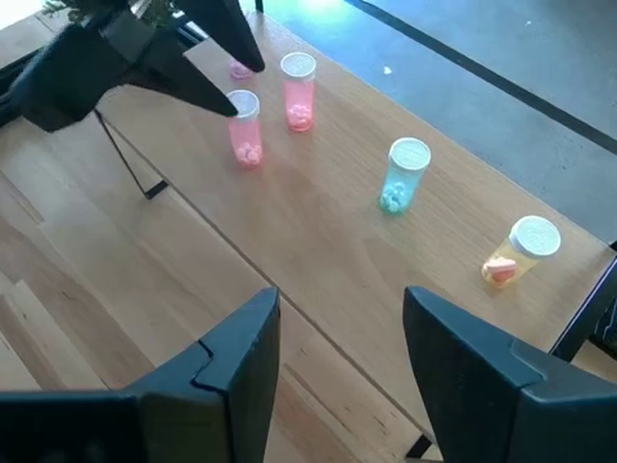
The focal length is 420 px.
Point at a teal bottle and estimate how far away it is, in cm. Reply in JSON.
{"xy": [404, 174], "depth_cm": 27.6}
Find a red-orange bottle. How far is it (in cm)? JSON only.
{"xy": [519, 251], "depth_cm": 24.7}
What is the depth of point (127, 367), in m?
0.409
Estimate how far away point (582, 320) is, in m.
0.262
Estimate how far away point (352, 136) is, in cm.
36.1
